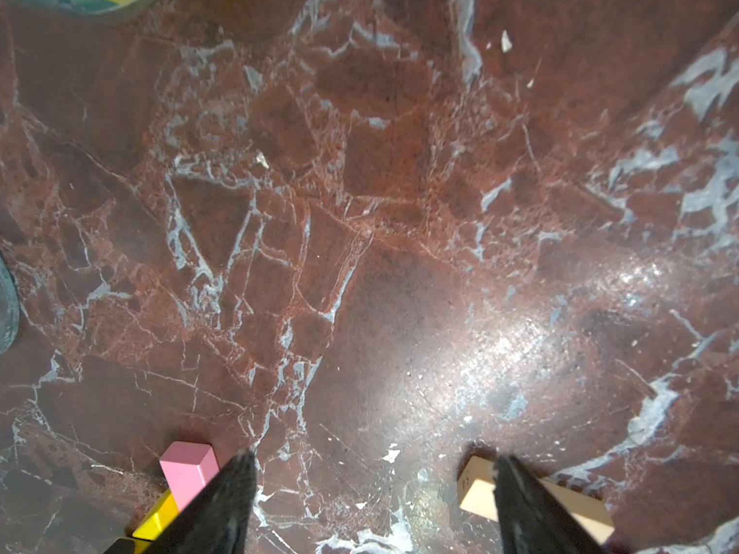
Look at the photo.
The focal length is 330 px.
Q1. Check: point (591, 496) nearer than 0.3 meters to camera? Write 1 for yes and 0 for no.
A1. 1

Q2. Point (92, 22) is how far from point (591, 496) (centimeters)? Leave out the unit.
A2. 33.0

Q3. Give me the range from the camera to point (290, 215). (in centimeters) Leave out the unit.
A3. 15.7

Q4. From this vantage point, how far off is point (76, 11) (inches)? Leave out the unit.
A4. 5.3

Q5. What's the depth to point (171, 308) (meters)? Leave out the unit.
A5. 0.191

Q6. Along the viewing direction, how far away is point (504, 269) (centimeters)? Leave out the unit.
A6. 14.8

